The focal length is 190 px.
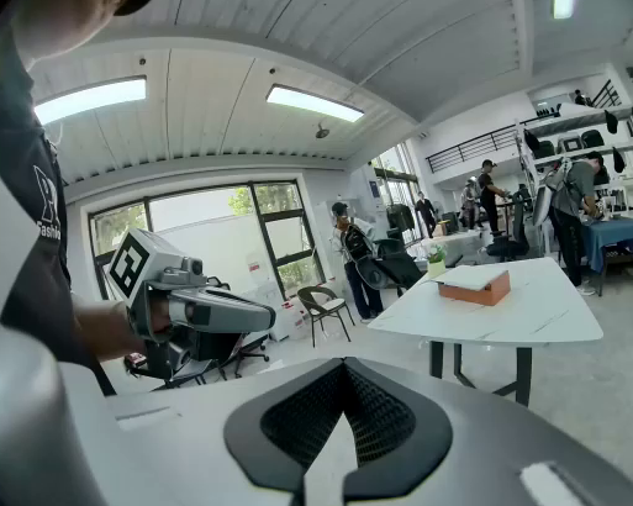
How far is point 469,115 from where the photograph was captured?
4.621 meters

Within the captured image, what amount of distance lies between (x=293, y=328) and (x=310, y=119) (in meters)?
2.957

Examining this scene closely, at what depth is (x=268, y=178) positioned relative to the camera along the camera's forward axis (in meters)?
3.355

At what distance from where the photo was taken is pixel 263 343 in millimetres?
2572

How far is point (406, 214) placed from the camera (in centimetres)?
452.9

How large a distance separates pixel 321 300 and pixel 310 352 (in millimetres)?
720

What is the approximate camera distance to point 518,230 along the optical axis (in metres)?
1.530

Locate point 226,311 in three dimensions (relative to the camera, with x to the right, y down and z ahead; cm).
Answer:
(-8.8, 5.5, 17.1)

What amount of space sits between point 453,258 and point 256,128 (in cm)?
284.3

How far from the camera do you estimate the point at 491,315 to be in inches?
15.16

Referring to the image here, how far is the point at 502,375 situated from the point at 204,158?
398.8cm

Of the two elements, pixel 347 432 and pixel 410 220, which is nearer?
pixel 347 432

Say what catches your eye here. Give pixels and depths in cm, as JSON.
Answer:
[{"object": "notebook", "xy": [476, 279], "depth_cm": 47.4}]

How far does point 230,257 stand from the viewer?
9.607 feet

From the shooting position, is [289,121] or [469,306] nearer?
[469,306]

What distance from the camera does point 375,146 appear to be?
132.47 inches

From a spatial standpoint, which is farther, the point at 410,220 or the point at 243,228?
the point at 410,220

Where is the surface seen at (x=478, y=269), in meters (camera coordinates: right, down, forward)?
(0.625, 0.055, 0.562)
